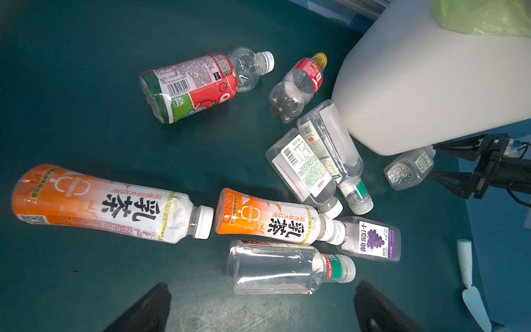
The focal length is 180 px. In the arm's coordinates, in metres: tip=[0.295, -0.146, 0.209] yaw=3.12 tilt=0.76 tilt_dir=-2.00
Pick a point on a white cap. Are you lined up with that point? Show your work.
White cap: at (205, 217)
Going straight down, the gripper lands at: (213, 246)
Gap right in the image: about -0.017 m
Gap up in the image: about 0.038 m
Image right, in the arm's axes = (cos(yaw), sin(yaw)) = (cos(3.12), sin(3.12)) = (-1.000, 0.022)
Image up, in the arm's axes = (-sin(yaw), cos(yaw)) = (-0.022, -1.000)
Move = gap right * image right + gap up * image up = -0.017 * (-1.000, 0.022) + 0.038 * (-0.022, -1.000) = (0.016, -0.038) m
Target = tip + move = (0.295, -0.146) + (0.016, -0.038) = (0.311, -0.184) m
Distance to move = sqrt(0.016^2 + (-0.038)^2) = 0.041 m
Lined up (within 0.02 m)? 0.041 >= 0.02, so no
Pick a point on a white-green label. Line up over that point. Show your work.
White-green label: at (312, 139)
Going straight down, the gripper lands at: (213, 246)
Gap right in the image: about 0.151 m
Gap up in the image: about 0.160 m
Image right, in the arm's axes = (cos(yaw), sin(yaw)) = (cos(3.12), sin(3.12)) = (-1.000, 0.022)
Image up, in the arm's axes = (-sin(yaw), cos(yaw)) = (-0.022, -1.000)
Move = gap right * image right + gap up * image up = 0.151 * (-1.000, 0.022) + 0.160 * (-0.022, -1.000) = (-0.155, -0.157) m
Target = tip + move = (0.295, -0.146) + (-0.155, -0.157) = (0.140, -0.303) m
Distance to move = sqrt((-0.155)^2 + (-0.157)^2) = 0.221 m
Lined up already (within 0.02 m)? 0.221 >= 0.02, so no
